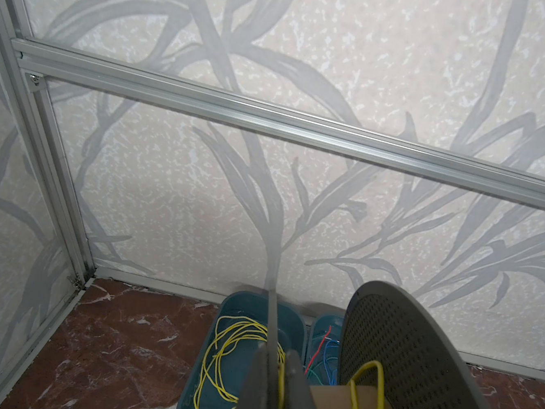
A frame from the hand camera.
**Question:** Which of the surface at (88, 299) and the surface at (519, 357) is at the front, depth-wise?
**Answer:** The surface at (88, 299)

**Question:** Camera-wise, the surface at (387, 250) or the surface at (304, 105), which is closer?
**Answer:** The surface at (304, 105)

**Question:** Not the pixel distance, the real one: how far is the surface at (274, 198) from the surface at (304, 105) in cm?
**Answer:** 15 cm

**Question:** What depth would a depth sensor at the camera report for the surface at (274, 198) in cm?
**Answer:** 47 cm

